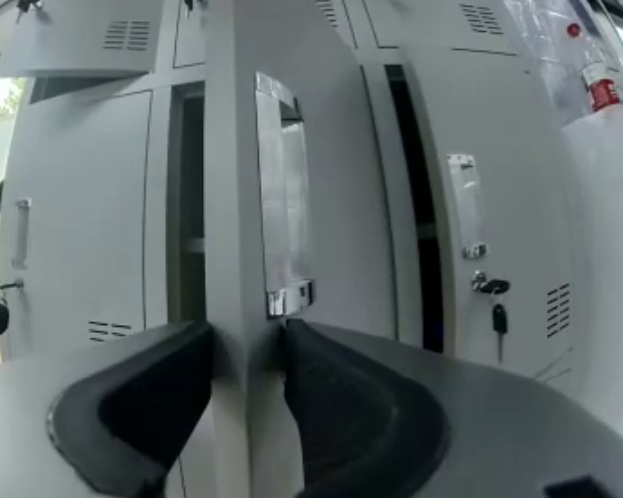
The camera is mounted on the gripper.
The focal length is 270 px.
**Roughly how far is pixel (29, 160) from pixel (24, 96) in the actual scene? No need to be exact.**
Approx. 15 cm.

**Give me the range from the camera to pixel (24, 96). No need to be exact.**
Approx. 26 cm.

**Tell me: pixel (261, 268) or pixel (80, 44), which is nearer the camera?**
Pixel (261, 268).

